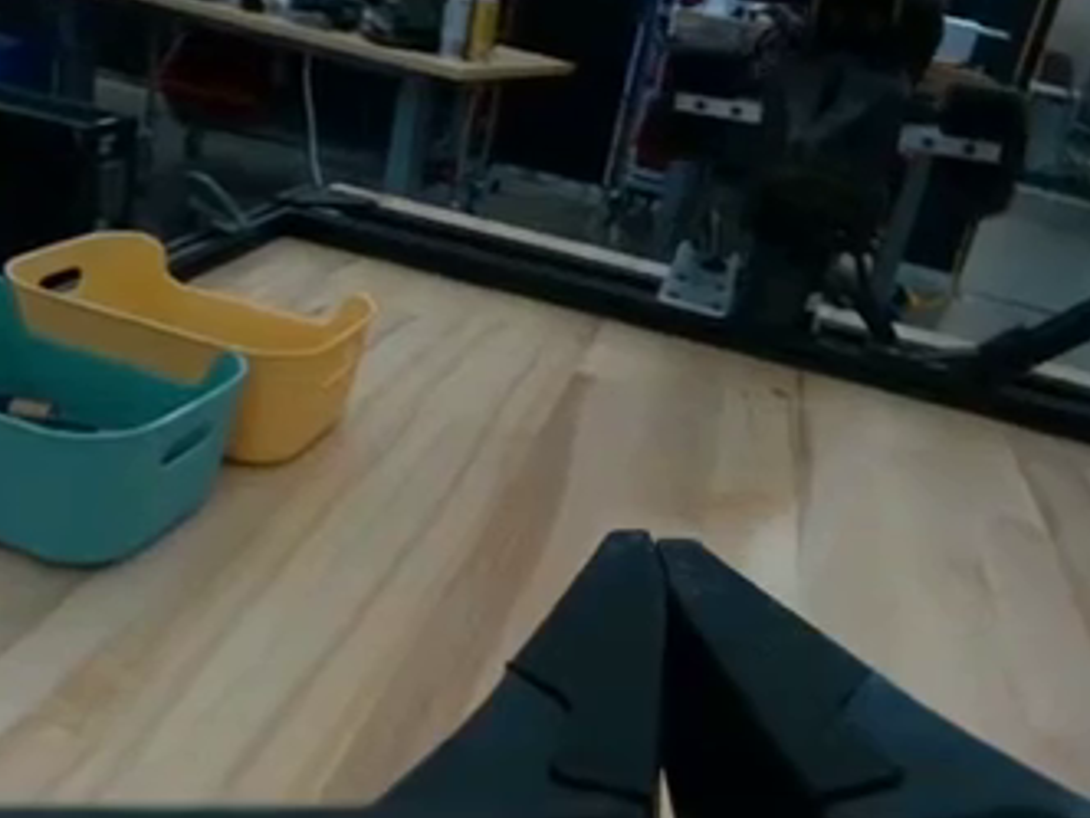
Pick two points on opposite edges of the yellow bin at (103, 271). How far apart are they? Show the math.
Physical size ≈ 14.5 cm
Opposite edges: (22, 299), (347, 392)
Size in pixels = √((347 - 22)² + (392 - 299)²) = 338 px
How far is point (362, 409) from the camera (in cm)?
55.1
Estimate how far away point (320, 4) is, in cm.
265.0
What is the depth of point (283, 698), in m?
0.345
